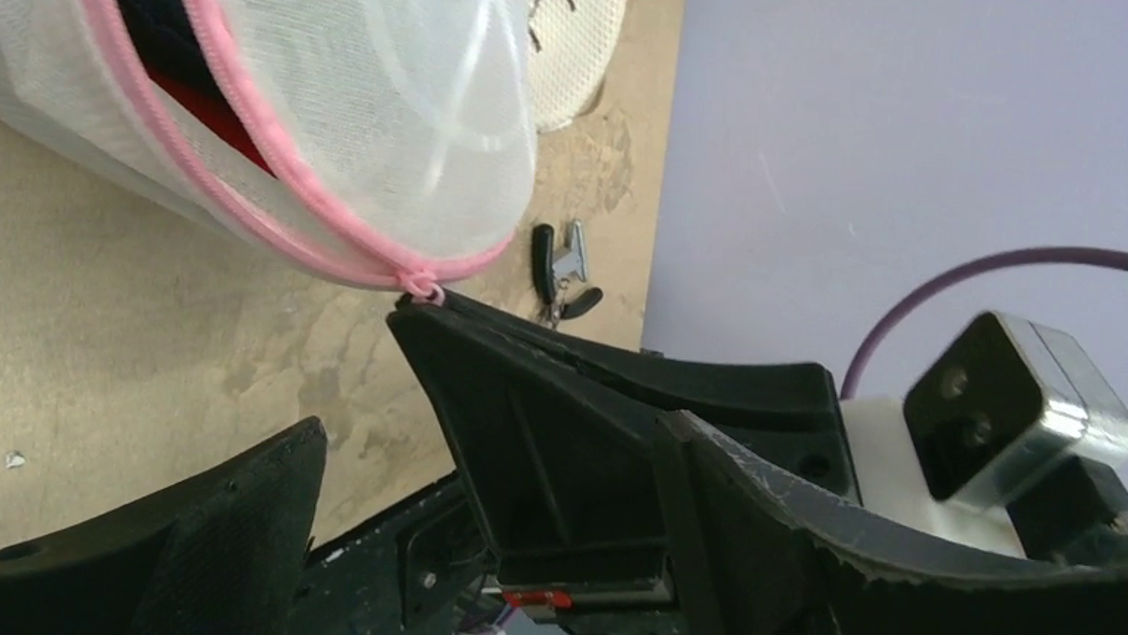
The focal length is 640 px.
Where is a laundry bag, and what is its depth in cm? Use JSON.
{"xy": [346, 146], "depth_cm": 13.8}
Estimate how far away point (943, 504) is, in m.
0.163
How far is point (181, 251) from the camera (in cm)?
23.5
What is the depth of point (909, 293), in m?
0.543
